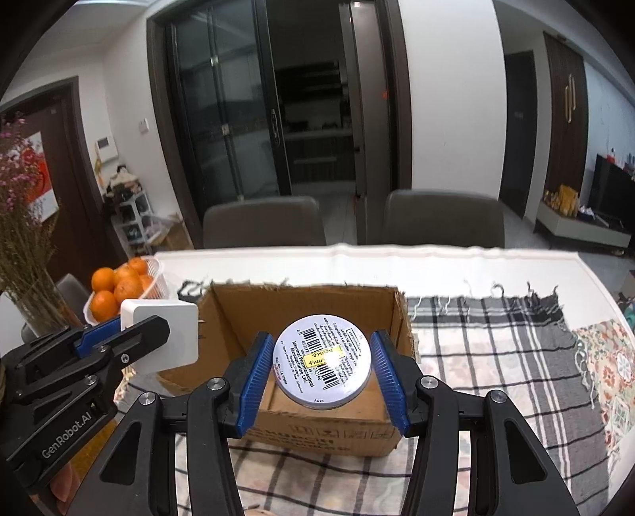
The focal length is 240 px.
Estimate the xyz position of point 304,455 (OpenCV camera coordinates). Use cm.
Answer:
(-2.0, 22.6, 24.2)

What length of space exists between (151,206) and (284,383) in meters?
2.041

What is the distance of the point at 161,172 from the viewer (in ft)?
4.484

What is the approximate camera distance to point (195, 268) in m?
0.609

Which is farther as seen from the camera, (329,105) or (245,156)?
(329,105)

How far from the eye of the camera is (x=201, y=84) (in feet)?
3.496

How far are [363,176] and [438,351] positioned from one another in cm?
138.8

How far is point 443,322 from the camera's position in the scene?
383 millimetres

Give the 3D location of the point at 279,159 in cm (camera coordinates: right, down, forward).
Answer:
(-24.9, -68.9, 135.2)

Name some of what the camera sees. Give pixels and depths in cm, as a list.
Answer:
- round tin [323,365]: 11.0 cm
- checked cloth [495,338]: 33.3 cm

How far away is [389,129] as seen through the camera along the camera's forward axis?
1260mm

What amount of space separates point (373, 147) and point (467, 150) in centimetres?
58.1

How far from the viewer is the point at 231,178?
1.487 m

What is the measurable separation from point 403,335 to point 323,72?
3.488m

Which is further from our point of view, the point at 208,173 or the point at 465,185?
the point at 208,173

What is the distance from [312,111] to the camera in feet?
9.473

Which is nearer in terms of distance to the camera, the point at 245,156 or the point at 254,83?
the point at 254,83

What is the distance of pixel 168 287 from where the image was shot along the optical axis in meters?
0.544
